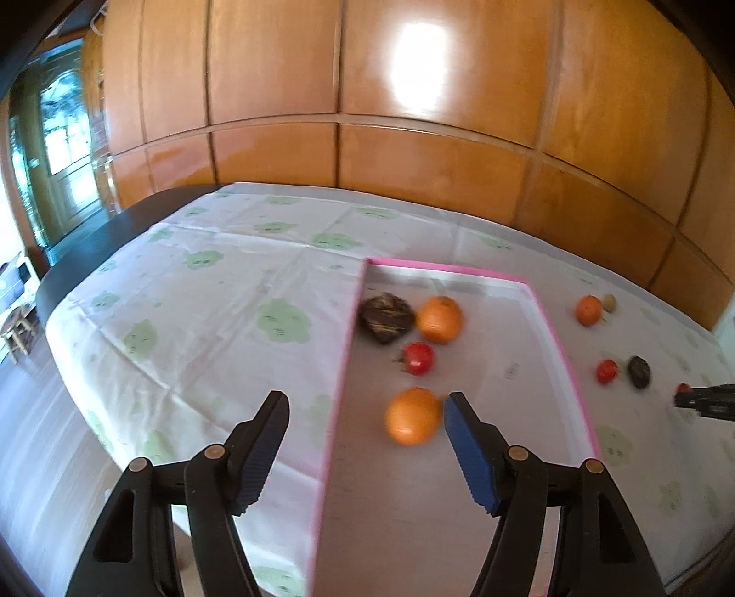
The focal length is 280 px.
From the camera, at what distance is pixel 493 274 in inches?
11.02

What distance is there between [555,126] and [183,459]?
645 mm

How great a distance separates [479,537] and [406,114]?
0.576m

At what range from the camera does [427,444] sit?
0.567 feet

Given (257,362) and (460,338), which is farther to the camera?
(460,338)

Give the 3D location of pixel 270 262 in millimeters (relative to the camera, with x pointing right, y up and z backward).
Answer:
(-115, 69, -325)

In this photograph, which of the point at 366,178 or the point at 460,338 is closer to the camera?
the point at 460,338

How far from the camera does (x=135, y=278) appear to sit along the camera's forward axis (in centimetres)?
30.4

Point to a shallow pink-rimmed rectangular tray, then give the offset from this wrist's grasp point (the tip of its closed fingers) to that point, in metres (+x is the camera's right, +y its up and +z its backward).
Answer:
(340,381), offset (-0.015, -0.004, -0.046)

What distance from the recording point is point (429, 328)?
22.4 centimetres

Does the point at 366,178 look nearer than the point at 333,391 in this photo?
No

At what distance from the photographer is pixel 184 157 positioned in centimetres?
59.9

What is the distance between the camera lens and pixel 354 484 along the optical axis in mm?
152

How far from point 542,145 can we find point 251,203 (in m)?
0.547

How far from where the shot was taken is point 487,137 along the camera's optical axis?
1.260ft

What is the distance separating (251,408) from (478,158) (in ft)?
1.665

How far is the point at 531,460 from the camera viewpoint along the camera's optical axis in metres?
0.064

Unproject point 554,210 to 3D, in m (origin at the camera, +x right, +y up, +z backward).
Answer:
(0.357, 0.207, -0.414)
